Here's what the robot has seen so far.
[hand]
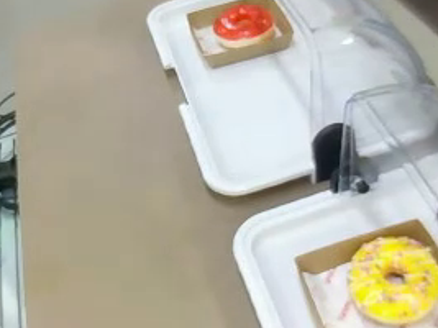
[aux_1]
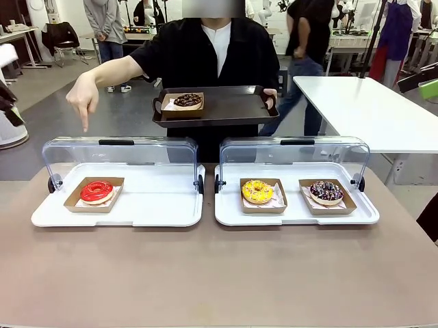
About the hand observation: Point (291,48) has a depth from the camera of 0.89 metres.
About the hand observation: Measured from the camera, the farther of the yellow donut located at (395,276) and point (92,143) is point (92,143).
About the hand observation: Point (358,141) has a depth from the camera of 0.70 metres.
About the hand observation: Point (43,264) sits 0.68 metres from the camera.
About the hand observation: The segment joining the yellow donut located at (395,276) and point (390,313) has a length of 0.04 metres.
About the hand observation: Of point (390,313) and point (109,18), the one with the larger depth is point (109,18).
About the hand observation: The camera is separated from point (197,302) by 0.62 metres.
